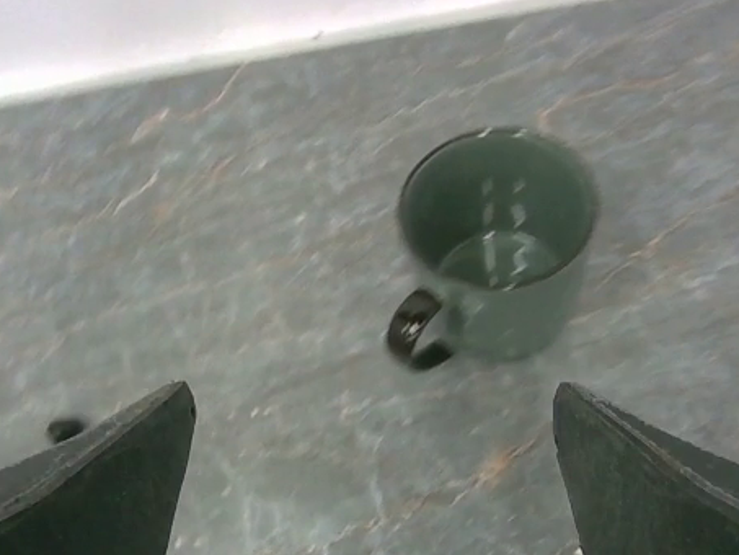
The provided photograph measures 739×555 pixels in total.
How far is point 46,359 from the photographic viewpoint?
1.313ft

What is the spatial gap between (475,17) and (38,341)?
0.39 metres

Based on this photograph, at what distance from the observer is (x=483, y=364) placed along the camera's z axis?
0.34m

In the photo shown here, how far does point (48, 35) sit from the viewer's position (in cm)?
52.5

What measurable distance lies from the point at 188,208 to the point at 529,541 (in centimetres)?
30.3

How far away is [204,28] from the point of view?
0.53 meters

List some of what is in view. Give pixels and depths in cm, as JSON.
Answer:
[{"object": "green mug", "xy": [498, 245], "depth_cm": 35.8}]

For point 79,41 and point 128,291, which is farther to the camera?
point 79,41

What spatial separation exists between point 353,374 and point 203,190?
0.18m

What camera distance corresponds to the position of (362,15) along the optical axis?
20.27 inches

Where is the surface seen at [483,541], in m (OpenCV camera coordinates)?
(0.055, 0.126, 0.298)

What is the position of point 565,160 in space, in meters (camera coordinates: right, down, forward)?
(0.090, -0.054, 0.295)

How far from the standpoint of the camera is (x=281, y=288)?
39.5 cm

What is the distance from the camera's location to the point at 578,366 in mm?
333

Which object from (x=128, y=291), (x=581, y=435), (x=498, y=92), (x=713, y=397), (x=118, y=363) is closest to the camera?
(x=581, y=435)

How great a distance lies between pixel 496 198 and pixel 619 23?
0.22m

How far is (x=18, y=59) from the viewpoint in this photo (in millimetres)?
543

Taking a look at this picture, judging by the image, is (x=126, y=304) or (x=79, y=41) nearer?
(x=126, y=304)
